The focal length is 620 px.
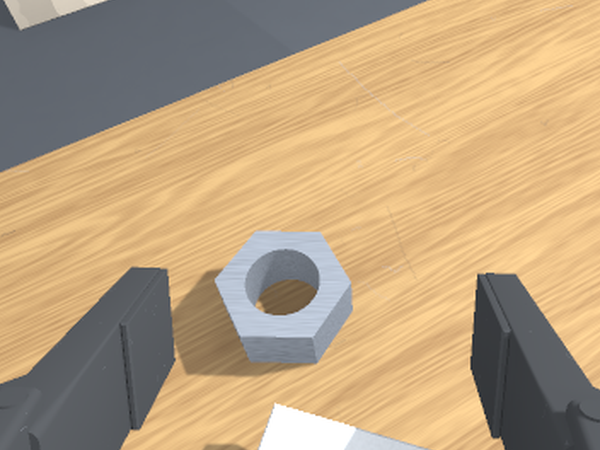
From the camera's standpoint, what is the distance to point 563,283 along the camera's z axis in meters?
0.21

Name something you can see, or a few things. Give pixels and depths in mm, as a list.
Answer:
- nut (276, 266): 218 mm

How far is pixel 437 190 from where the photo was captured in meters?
0.24

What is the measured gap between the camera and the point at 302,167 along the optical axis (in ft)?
0.84

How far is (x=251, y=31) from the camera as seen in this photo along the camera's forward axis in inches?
56.33

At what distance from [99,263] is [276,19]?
4.293 ft

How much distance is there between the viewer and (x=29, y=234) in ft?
0.81

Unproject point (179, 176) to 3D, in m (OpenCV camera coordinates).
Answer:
(-0.049, -0.020, 0.258)

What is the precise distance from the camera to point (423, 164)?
0.821 feet

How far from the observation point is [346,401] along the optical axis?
0.20m

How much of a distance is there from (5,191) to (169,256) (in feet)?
0.26

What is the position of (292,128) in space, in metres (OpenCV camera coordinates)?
(-0.003, -0.042, 0.268)

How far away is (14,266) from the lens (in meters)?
0.24
